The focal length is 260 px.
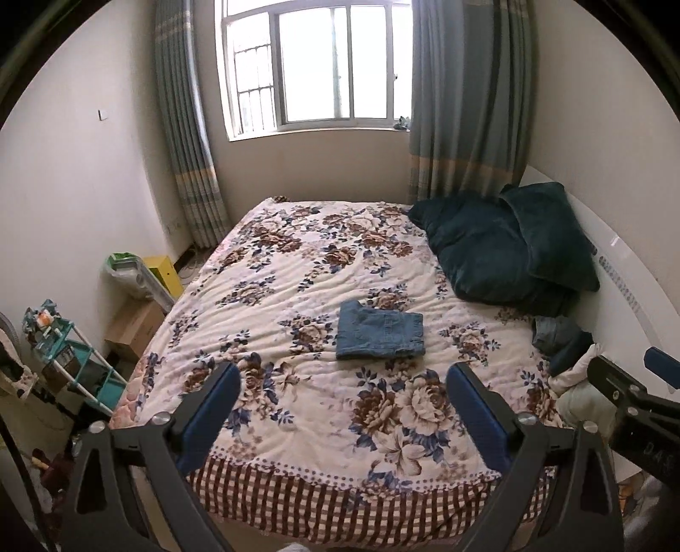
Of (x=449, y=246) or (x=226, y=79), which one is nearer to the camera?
(x=449, y=246)

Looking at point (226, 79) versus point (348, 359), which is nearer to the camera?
point (348, 359)

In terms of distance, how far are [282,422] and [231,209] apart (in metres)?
2.002

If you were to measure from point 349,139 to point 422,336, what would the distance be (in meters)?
1.468

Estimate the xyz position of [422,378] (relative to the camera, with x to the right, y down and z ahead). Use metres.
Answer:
(0.253, 0.291, 0.769)

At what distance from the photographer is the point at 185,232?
2.106 m

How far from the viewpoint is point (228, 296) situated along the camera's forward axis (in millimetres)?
1054

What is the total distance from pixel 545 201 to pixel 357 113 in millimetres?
1422

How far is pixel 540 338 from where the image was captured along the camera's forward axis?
781mm

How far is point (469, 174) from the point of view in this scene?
1.580 meters

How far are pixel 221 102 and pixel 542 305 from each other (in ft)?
7.981

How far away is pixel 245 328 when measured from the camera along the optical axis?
3.028 ft

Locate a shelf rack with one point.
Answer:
(72, 361)

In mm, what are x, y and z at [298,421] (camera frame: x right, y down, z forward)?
(-127, 382, 663)

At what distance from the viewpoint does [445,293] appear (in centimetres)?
105.7

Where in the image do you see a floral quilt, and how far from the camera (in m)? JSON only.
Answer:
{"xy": [297, 263], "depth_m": 1.223}

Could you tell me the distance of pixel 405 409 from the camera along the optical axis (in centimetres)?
69.1

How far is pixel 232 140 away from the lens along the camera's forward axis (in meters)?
1.705

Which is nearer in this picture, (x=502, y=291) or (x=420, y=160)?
(x=502, y=291)
